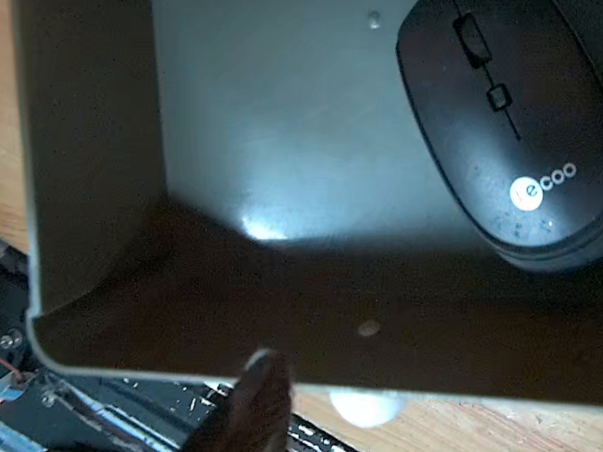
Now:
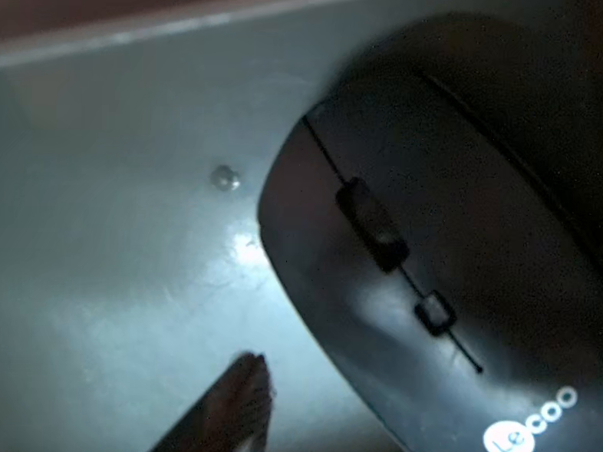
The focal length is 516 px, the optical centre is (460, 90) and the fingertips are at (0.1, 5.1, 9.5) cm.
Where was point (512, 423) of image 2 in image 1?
[531, 179]
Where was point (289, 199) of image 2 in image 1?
[421, 24]
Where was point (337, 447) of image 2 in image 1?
[421, 236]
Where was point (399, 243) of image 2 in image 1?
[486, 54]
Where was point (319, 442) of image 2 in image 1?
[408, 230]
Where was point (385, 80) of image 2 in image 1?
out of view
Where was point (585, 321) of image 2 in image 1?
[593, 132]
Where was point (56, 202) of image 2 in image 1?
[262, 18]
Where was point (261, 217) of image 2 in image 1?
[398, 37]
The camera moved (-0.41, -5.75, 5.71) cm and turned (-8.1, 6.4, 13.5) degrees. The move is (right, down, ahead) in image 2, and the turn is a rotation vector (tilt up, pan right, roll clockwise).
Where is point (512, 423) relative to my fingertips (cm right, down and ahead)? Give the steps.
In image 1: (531, 179)
Lens distortion: small
With the camera's turn undone = (531, 179) rotated by (8.1, -6.4, -13.5) degrees = (483, 93)
Shift in y = 93 - 423 = -330 px
Pixels from centre = 93 - 90 = 3 px
Depth = (focal length · move down - pixels from centre · move ahead) / shift = (516 · (-5.75) - 3 · 5.71) / (-330) = (-2967 - 17.13) / (-330) = -2984.13 / (-330) = 9.0 cm
Right of the camera ≈ 0.9 cm
Down from the camera ≈ 5.5 cm
From the fingertips = (right, down, depth) - fingertips = (0.9, 5.5, 9.0) - (0.1, 5.1, 9.5) = (0.8, 0.4, -0.5) cm
Would the fingertips close on that exact spot? yes
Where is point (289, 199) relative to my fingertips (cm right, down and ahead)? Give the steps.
In image 1: (421, 24)
Lens distortion: small
With the camera's turn undone = (421, 24) rotated by (8.1, -6.4, -13.5) degrees = (337, -35)
Shift in y = -35 - 199 = -234 px
Pixels from centre = -35 - 90 = -125 px
Depth = (focal length · move down - pixels from centre · move ahead) / shift = (516 · (-5.75) - (-125) · 5.71) / (-234) = (-2967 - (-713.75)) / (-234) = -2253.25 / (-234) = 9.6 cm
Right of the camera = (x - centre x) · depth / focal length = (289 - 460) · 9.6 / 516 = -3.2 cm
Down from the camera = (y - centre y) · depth / focal length = (199 - 90) · 9.6 / 516 = 2.0 cm
From the fingertips = (right, down, depth) - fingertips = (-3.2, 2.0, 9.6) - (0.1, 5.1, 9.5) = (-3.3, -3.1, 0.1) cm
Would the fingertips close on that exact spot? no
